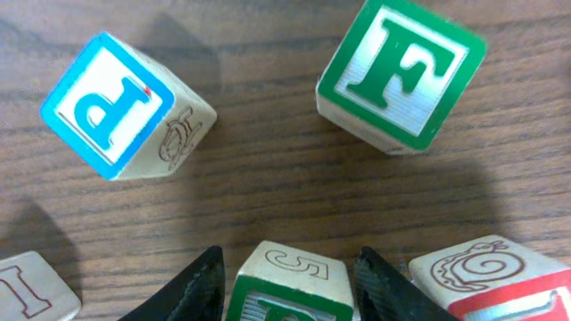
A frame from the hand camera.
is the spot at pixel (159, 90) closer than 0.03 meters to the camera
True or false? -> False.
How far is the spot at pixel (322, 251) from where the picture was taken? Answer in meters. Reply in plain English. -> 0.100 meters, roughly.
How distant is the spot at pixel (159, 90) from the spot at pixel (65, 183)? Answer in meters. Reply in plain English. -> About 0.070 meters.
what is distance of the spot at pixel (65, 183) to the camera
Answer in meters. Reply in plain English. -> I'd say 0.112 meters.
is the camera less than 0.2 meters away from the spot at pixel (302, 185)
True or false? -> True.
